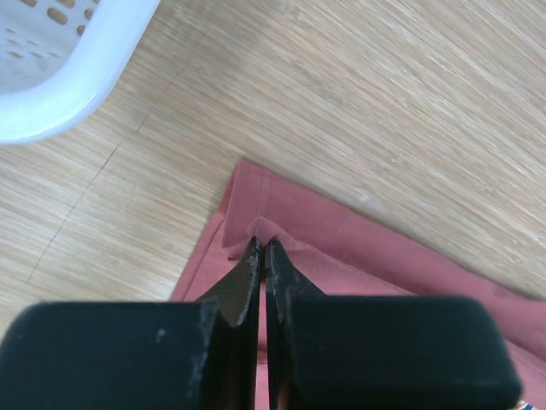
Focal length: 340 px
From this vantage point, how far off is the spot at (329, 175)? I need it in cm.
22.6 cm

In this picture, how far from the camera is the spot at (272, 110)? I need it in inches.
8.3 in

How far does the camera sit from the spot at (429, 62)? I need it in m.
0.222 m

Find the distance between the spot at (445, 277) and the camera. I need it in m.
0.250 m

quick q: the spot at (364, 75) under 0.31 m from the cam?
Yes

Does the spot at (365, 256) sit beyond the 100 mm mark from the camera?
Yes

